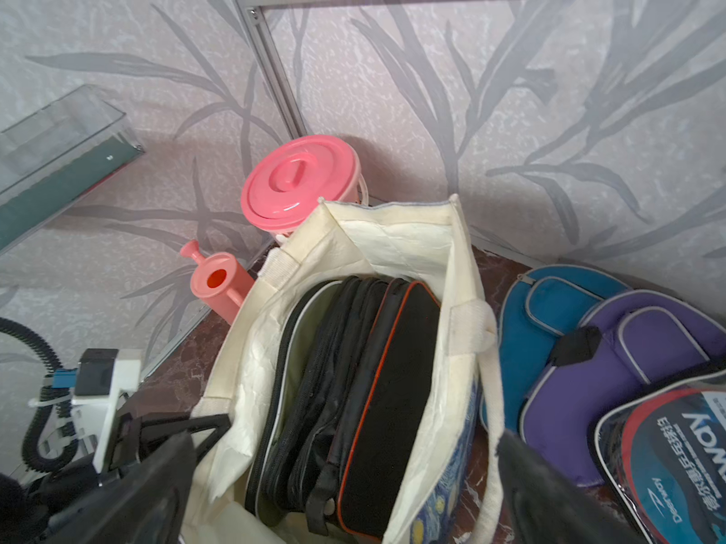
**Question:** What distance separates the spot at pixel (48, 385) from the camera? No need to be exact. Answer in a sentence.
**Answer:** The spot at pixel (48, 385) sits 24 cm from the camera.

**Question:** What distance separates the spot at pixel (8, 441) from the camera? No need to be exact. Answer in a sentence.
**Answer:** The spot at pixel (8, 441) sits 52 cm from the camera.

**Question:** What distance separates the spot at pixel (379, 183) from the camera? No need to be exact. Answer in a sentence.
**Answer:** The spot at pixel (379, 183) sits 71 cm from the camera.

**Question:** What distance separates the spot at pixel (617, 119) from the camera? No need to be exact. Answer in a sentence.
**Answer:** The spot at pixel (617, 119) sits 36 cm from the camera.

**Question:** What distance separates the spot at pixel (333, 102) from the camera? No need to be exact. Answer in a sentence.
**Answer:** The spot at pixel (333, 102) sits 61 cm from the camera.

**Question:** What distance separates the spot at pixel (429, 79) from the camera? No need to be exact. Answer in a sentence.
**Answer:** The spot at pixel (429, 79) sits 46 cm from the camera.

